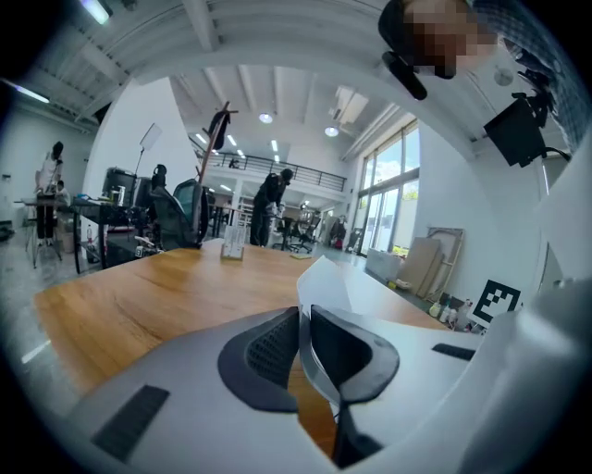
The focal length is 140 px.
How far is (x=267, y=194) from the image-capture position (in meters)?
1.959

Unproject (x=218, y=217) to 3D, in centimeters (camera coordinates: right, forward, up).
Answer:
(-207.0, 320.1, 49.8)

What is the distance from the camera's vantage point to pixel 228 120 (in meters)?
0.755

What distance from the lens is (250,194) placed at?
18.452 ft

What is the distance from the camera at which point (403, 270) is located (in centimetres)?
224.7

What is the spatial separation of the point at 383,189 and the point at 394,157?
104.8 cm

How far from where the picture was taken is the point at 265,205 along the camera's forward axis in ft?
6.568

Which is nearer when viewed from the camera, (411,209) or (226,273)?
(226,273)

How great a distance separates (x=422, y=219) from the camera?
227.6cm

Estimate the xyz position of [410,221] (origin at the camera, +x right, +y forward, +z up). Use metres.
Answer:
(2.587, 2.828, 0.361)

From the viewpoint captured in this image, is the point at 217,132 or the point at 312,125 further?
the point at 312,125

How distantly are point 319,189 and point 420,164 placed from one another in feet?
12.770

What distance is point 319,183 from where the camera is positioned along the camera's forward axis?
5.757 meters

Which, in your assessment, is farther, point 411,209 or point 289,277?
point 411,209

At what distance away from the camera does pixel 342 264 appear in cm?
94.4

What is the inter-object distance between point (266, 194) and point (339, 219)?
3.952 meters

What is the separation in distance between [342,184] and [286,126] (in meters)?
3.413
